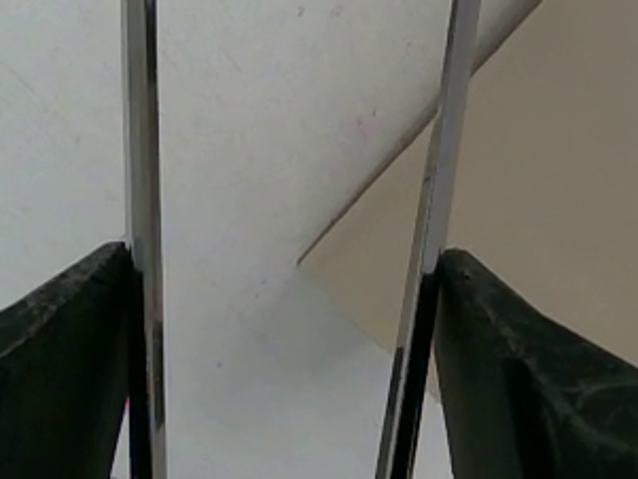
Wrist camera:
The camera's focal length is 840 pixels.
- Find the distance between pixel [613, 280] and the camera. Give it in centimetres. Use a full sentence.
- Relative to the camera, pixel [613, 280] sits at a depth of 35.9 centimetres.
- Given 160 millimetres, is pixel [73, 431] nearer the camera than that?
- Yep.
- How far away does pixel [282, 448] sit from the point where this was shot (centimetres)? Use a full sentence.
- Along the camera's viewing axis, pixel [282, 448] is 49.9 centimetres out.
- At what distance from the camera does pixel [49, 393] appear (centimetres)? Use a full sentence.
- Along the camera's viewing axis, pixel [49, 393] is 10.1 centimetres out.
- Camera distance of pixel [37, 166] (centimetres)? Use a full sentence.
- Pixel [37, 166] is at a depth of 26.8 centimetres.
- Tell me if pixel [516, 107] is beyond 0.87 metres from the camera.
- Nope.
